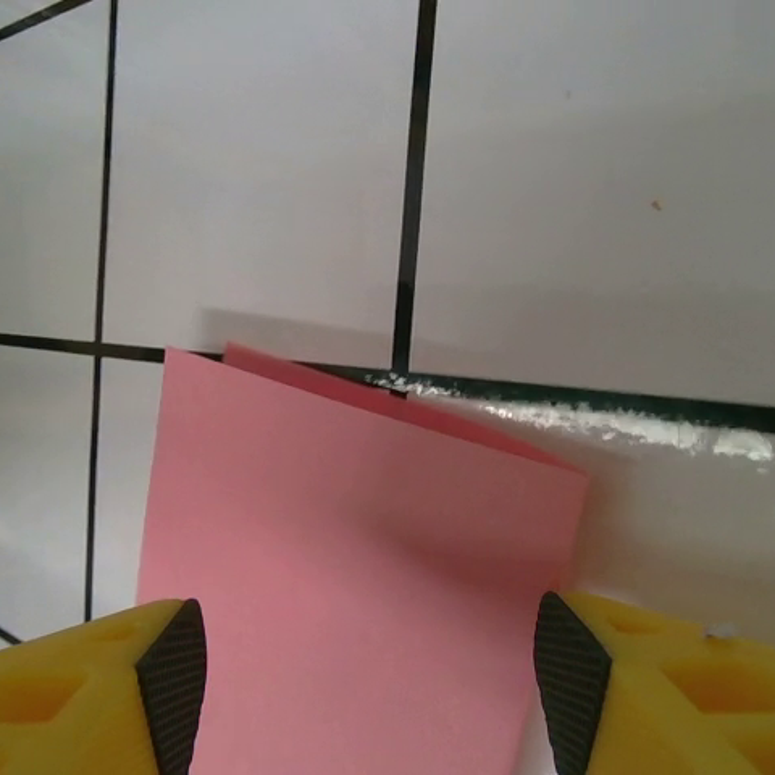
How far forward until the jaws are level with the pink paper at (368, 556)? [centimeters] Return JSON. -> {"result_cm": 2.9}
